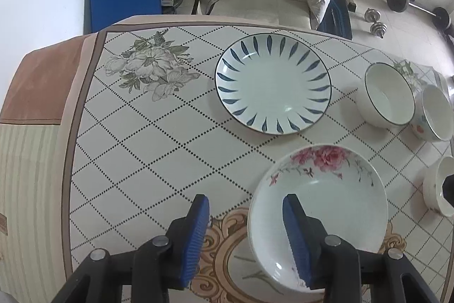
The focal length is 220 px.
> teleop here, will the blue-striped plate located at [273, 84] fit between the pads at 39 cm open? Answer yes or no.
Yes.
> Estimate the camera's range to the dark-rimmed bowl located at [389, 100]. Round it.
33 cm.
